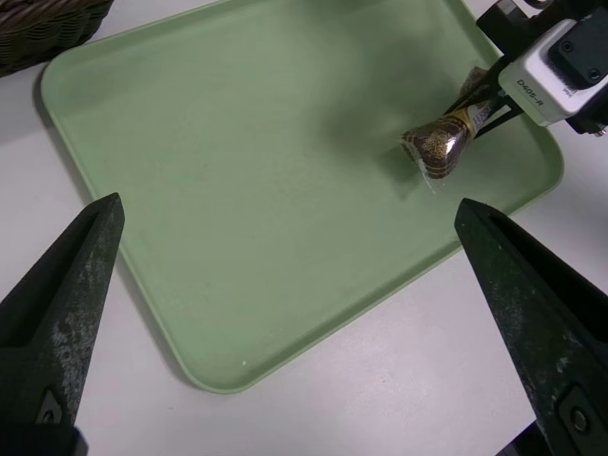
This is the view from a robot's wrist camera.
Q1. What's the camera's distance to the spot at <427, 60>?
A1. Around 0.422 metres

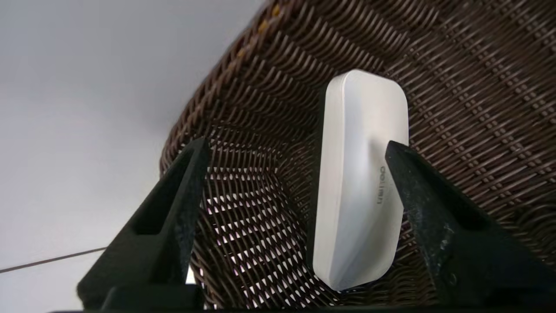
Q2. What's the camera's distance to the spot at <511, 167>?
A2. Around 0.164 metres

